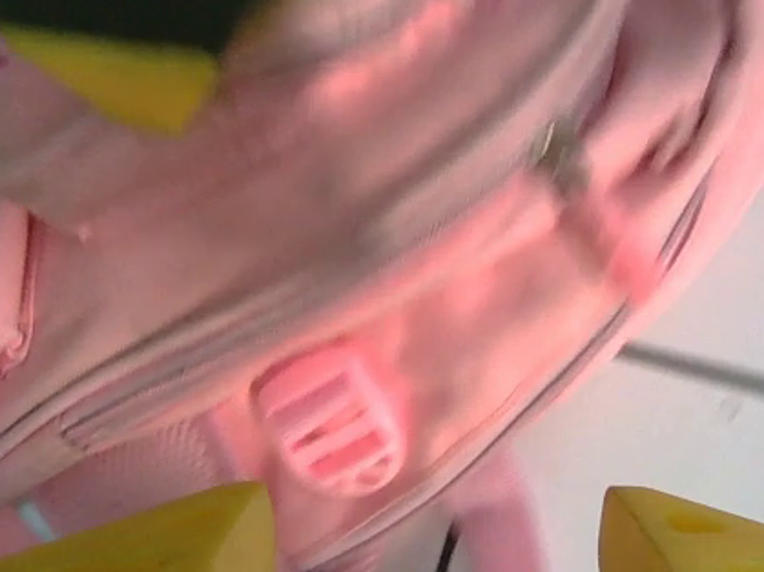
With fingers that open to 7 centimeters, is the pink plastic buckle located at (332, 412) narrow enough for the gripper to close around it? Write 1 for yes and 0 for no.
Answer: 1
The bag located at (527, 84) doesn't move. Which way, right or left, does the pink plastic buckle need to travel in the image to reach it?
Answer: Right.
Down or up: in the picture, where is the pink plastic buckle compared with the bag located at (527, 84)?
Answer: Down.
